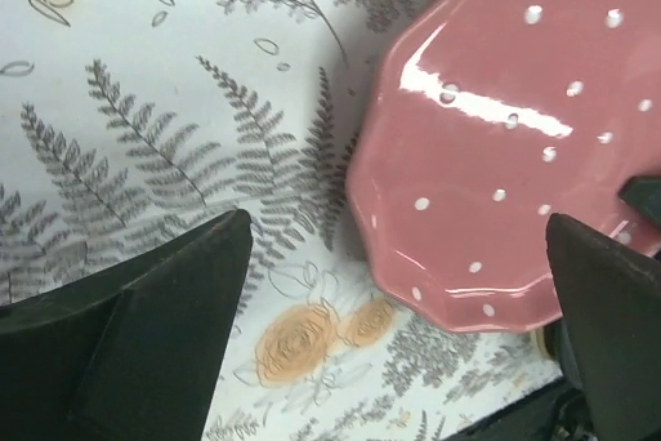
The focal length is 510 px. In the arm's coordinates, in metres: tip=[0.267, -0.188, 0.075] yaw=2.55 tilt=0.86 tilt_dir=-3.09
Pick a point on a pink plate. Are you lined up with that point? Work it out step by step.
Pink plate: pixel (576, 65)
Going straight down, the gripper lands at: (295, 167)
Offset right in the image ≈ 0.111 m
Offset up in the image ≈ 0.030 m
Image right, in the arm's axes = (cos(yaw), sin(yaw)) = (cos(2.55), sin(2.55)) = (-0.830, 0.558)
Image up, in the arm's axes = (-sin(yaw), cos(yaw)) = (-0.558, -0.830)
Move = offset right × image right + offset up × image up = 0.111 × (-0.830, 0.558) + 0.030 × (-0.558, -0.830) = (-0.109, 0.037) m
Goal = tip + move = (0.267, -0.188) + (-0.109, 0.037) = (0.158, -0.151) m
Length of the move = √((-0.109)² + 0.037²) = 0.115 m
Lined up (within 0.02 m)? 0.115 ≥ 0.02, so no
